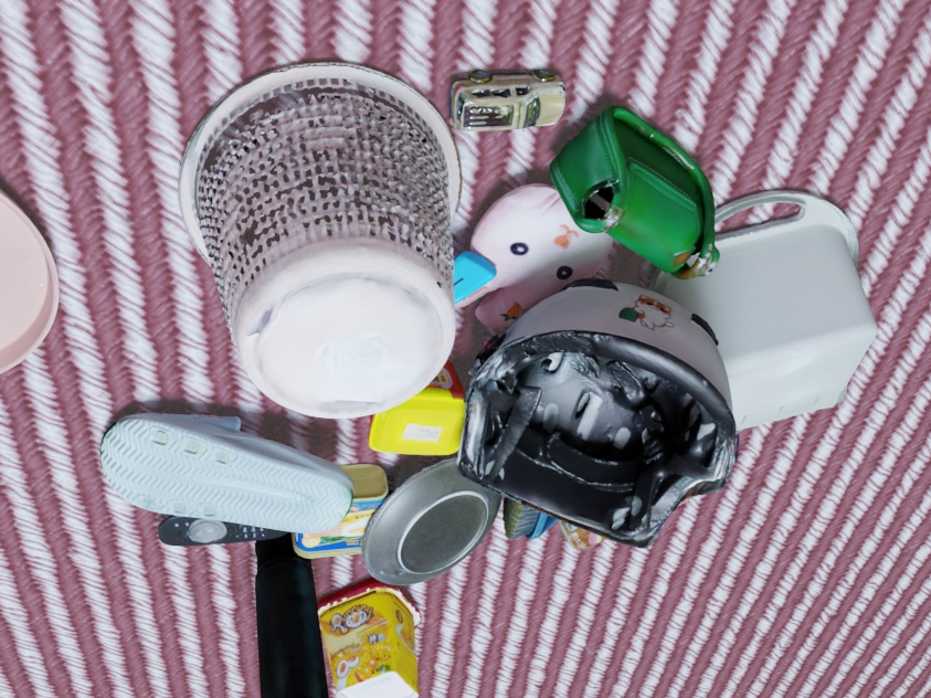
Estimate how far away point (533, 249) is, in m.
0.844
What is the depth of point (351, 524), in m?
1.030
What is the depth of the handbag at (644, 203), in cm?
79.9
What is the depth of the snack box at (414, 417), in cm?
94.8
